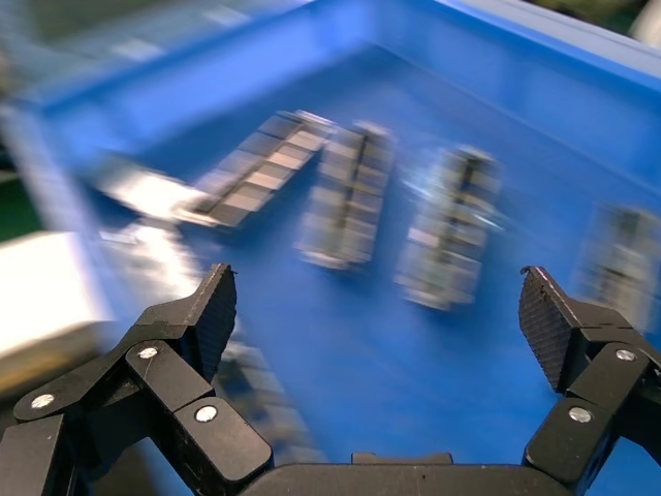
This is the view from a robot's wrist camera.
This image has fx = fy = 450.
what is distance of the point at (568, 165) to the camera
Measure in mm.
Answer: 314 mm or so.
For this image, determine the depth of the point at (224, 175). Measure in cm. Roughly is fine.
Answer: 34 cm or so.
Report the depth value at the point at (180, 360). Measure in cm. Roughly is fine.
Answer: It's roughly 10 cm from the lens.
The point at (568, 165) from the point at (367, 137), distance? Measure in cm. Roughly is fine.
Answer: About 15 cm, straight-line.
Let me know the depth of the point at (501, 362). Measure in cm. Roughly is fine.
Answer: About 24 cm.
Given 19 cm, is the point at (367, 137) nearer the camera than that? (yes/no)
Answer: No
